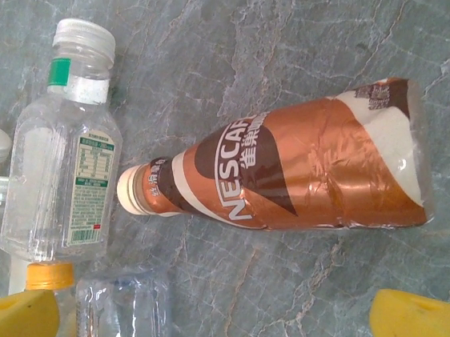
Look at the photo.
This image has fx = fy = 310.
Suppose a detector swapped the horizontal pixel positions of the white-capped bottle at (68, 140) and the brown bottle at (339, 161), with x growing rightward. Would the x-value it gives the white-capped bottle at (68, 140) be too small or too large?
=> too large
If the camera were centred on the white-capped bottle at (68, 140) and should pan to centre the brown bottle at (339, 161), which pan direction would be an error, left or right?
=> left
